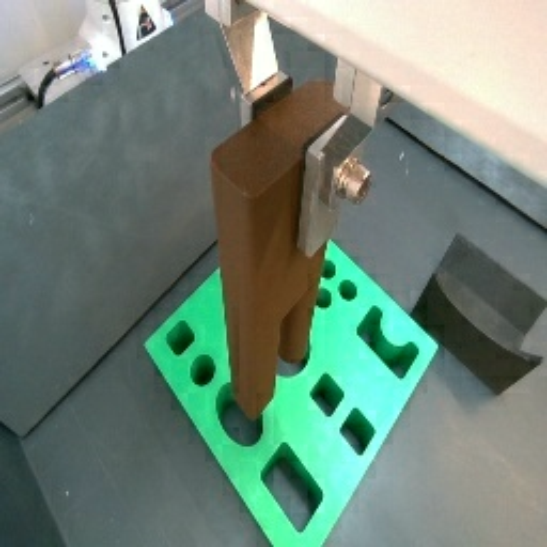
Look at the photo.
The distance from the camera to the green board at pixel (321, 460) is 32 cm.
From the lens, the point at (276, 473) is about 36 cm away.
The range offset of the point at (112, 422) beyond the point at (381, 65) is 31 cm.
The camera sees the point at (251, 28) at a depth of 13 cm.
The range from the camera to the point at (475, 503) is 35 cm.
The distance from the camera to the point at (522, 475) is 36 cm.
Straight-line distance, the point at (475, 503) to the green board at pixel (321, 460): 18 cm.
